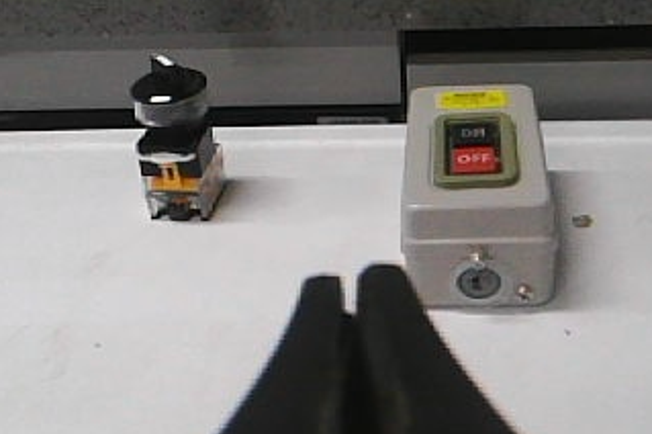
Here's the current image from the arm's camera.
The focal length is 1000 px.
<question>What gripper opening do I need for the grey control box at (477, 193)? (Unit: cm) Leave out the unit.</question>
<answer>5.8</answer>
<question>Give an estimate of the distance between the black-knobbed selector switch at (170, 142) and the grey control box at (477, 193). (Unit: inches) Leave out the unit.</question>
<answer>5.8</answer>
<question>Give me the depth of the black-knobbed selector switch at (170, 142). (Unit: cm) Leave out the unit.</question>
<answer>45.1</answer>
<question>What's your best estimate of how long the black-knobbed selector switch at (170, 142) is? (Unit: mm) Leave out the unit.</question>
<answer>77</answer>
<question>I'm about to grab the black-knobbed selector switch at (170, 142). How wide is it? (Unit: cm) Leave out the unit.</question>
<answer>3.3</answer>
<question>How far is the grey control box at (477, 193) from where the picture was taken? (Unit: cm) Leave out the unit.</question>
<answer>38.3</answer>
